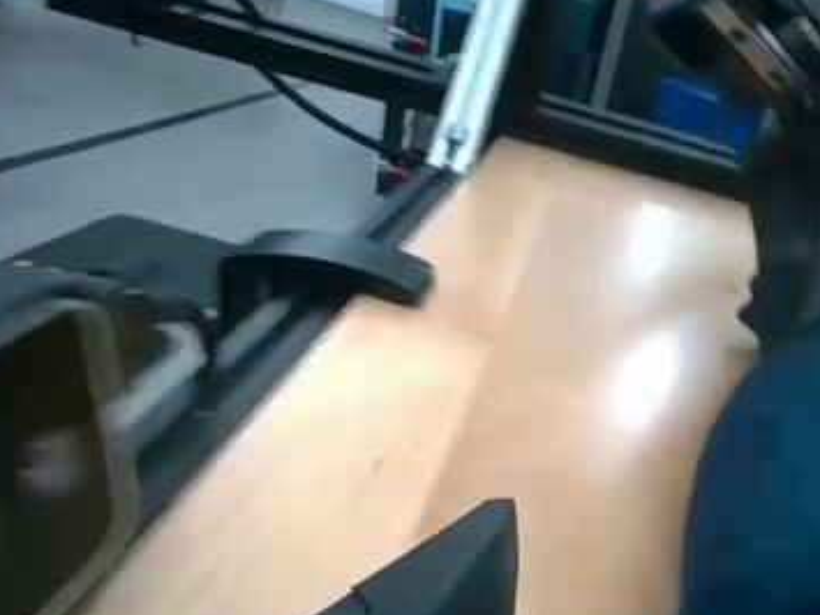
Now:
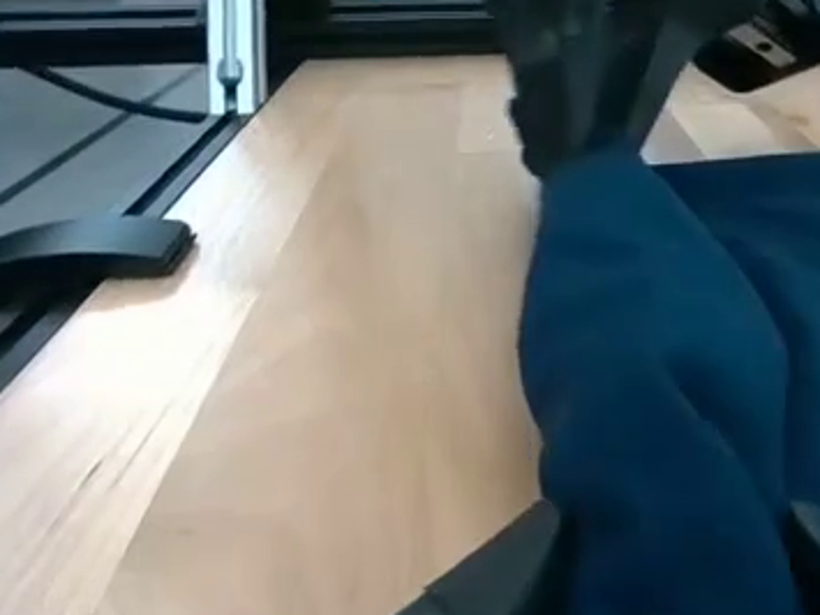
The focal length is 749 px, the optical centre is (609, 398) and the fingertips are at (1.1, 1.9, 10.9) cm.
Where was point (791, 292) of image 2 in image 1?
out of view
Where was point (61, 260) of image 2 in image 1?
[333, 267]
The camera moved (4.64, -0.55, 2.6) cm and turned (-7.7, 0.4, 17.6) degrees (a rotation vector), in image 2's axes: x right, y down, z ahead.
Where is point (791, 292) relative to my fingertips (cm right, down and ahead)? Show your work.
Match in image 1: out of view, so can't triangulate
Depth ≈ 18.0 cm
Right of the camera = (x - centre x) · depth / focal length = (791 - 609) · 18.0 / 749 = 4.4 cm
Down from the camera = (y - centre y) · depth / focal length = (292 - 398) · 18.0 / 749 = -2.5 cm
From the fingertips = (right, down, depth) - fingertips = (4.4, -2.5, 18.0) - (1.1, 1.9, 10.9) = (3.3, -4.4, 7.1) cm
Would the fingertips close on that exact spot? no
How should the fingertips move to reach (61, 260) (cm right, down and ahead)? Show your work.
Match in image 1: (333, 267)
Lens distortion: small
With the camera's turn undone = (333, 267) rotated by (7.7, -0.4, -17.6) degrees = (277, 256)
Shift in x = 277 - 61 = 216 px
Pixels from centre = 277 - 609 = -332 px
Depth = (focal length · move right - pixels from centre · move ahead) / shift = (749 · 4.64 - (-332) · 2.6) / 216 = (3475.36 - (-863.2)) / 216 = 4338.56 / 216 = 20.1 cm
Right of the camera ≈ -14.9 cm
Down from the camera ≈ -3.8 cm
From the fingertips = (right, down, depth) - fingertips = (-14.9, -3.8, 20.1) - (1.1, 1.9, 10.9) = (-16.0, -5.7, 9.2) cm
Would the fingertips close on that exact spot? no
